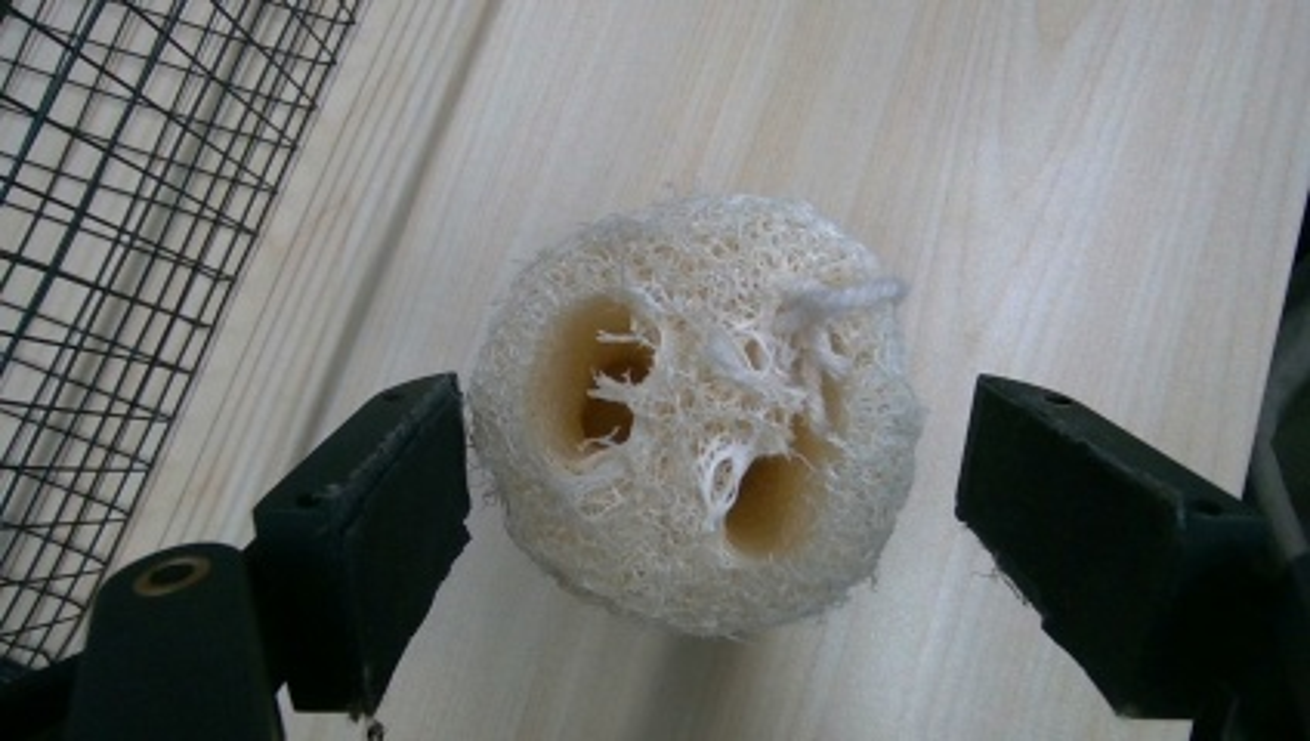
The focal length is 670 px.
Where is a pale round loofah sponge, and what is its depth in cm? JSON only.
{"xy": [693, 406], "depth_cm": 8.9}
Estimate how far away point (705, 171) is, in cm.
17.7
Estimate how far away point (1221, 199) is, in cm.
16.7
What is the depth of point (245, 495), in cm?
17.0
